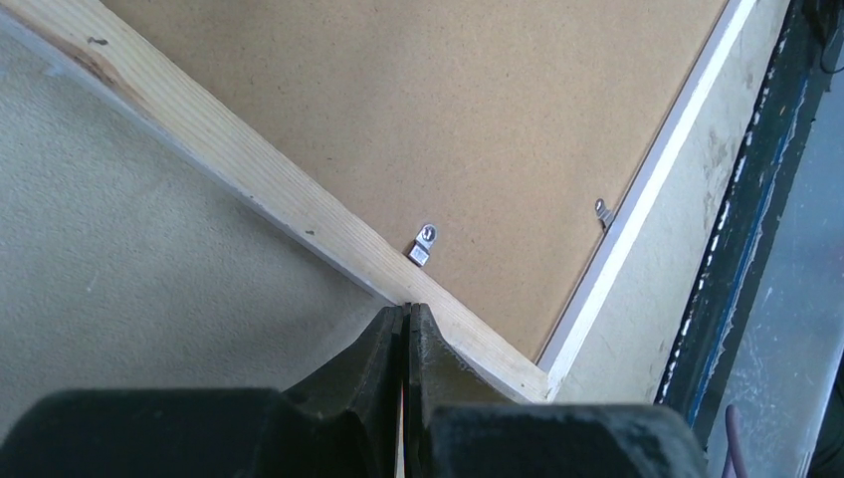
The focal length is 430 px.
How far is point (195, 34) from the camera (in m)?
0.107
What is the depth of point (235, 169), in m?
0.109
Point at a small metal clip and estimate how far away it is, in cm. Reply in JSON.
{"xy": [426, 238], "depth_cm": 16.0}
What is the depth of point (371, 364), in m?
0.091
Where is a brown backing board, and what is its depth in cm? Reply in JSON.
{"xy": [467, 114], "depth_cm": 16.1}
